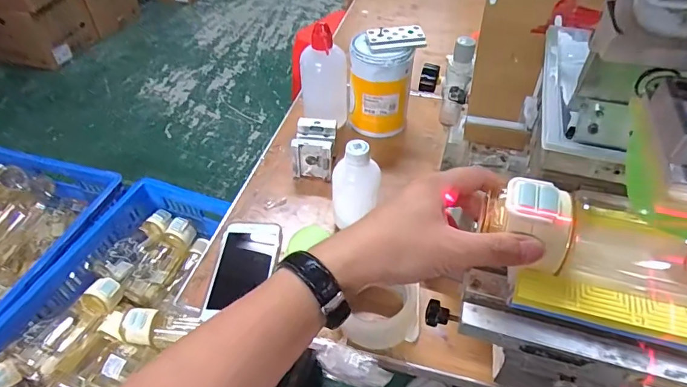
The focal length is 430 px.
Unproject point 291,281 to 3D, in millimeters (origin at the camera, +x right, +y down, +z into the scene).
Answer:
(-35, 59, 293)

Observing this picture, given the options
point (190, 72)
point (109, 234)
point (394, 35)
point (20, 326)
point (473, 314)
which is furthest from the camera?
point (190, 72)

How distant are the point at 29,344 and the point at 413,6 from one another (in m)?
1.161

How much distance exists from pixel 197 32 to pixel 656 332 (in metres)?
2.712

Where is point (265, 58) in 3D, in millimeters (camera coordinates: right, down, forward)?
(-425, -735, 2373)

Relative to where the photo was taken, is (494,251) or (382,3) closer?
(494,251)

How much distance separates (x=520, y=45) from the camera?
1.675ft

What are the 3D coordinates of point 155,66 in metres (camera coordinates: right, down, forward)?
(-0.997, -0.671, 2.299)

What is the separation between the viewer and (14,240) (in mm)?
972

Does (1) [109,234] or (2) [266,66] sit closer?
(1) [109,234]

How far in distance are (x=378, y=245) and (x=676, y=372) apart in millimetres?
235

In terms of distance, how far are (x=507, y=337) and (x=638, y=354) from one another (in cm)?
9.3

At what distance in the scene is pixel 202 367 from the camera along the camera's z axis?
0.848 ft

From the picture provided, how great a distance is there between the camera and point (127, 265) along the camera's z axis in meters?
1.048

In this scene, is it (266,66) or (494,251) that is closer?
(494,251)

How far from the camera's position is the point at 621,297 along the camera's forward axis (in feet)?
1.028

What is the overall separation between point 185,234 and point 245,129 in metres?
0.916

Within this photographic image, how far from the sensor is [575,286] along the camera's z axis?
31.7cm

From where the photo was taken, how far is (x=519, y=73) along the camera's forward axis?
53.0 cm

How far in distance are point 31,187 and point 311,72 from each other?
914mm

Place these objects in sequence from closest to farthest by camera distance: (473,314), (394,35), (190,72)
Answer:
(473,314) < (394,35) < (190,72)

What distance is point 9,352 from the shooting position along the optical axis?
2.591 ft

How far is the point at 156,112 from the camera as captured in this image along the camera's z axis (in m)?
2.054
